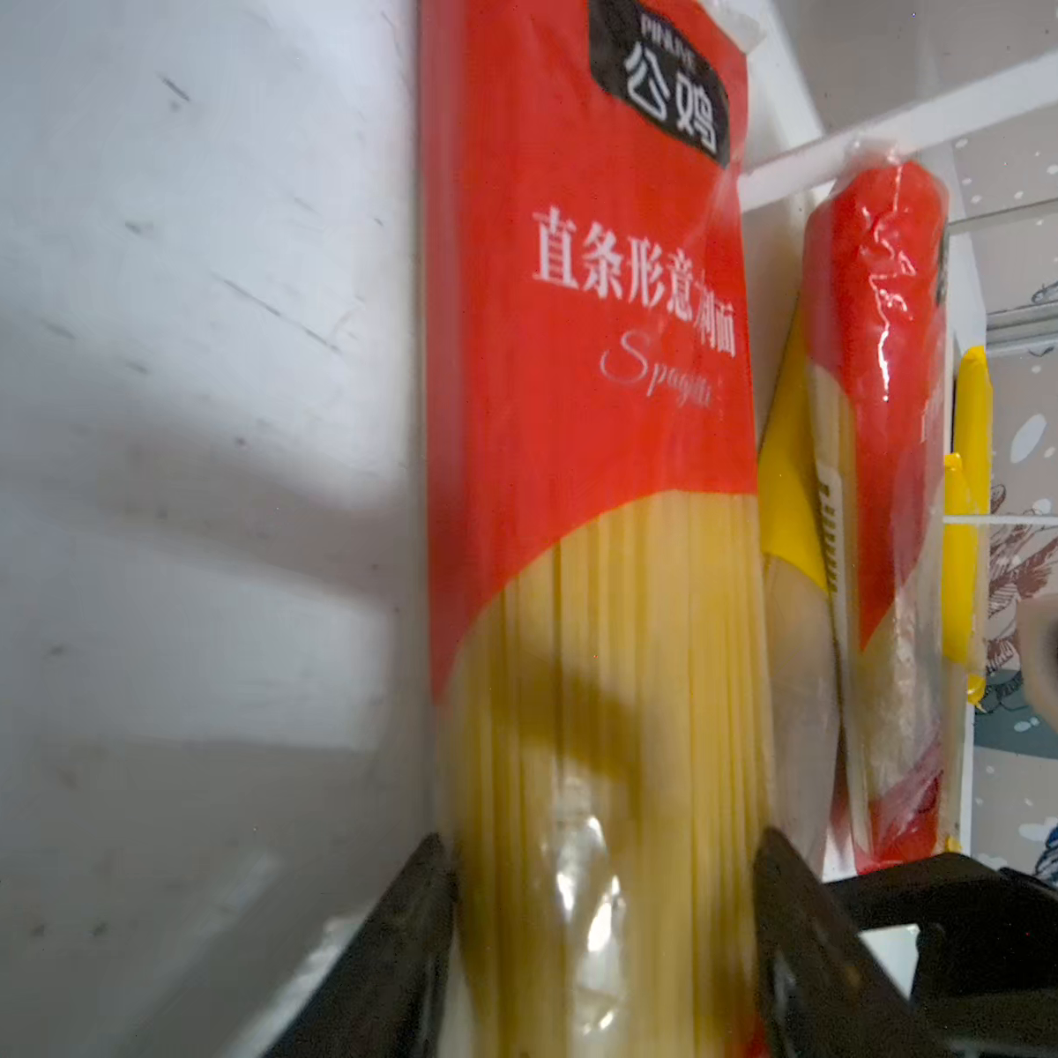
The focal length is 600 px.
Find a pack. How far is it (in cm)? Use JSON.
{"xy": [584, 367], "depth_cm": 9.7}
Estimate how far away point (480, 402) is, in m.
0.092
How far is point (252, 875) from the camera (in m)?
0.084
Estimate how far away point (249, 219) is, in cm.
8.3
